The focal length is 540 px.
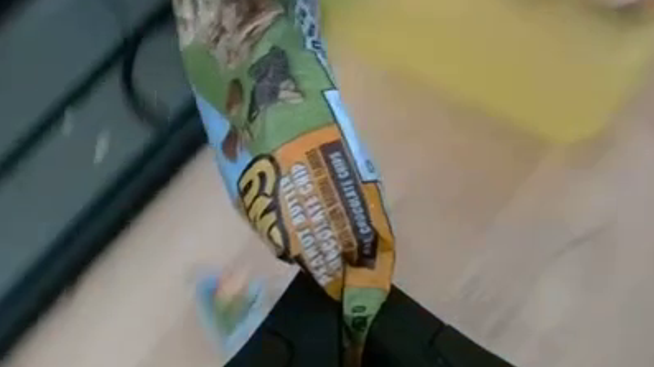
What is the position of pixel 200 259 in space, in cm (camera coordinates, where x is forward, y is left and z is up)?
(28.7, 7.0, -4.1)

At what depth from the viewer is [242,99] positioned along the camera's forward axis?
0.330 feet

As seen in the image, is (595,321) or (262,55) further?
(595,321)

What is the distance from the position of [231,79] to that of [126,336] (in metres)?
0.217

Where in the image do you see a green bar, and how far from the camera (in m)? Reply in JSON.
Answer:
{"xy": [279, 111], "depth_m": 0.097}

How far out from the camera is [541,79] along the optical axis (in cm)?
30.1

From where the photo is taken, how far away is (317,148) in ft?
0.306

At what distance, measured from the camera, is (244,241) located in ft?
0.944

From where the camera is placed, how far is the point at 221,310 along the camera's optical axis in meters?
0.271

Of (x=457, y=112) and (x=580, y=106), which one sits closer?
(x=580, y=106)

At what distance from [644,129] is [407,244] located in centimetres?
12.9

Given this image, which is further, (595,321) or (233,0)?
(595,321)

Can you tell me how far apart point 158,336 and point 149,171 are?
9.2 cm

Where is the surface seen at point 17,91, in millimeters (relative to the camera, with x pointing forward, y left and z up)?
(1544, 947, 283)

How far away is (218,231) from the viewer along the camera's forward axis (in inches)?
11.55

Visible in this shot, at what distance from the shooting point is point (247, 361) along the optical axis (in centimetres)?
6.4

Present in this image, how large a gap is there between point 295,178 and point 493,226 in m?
0.196

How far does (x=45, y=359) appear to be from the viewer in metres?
0.276
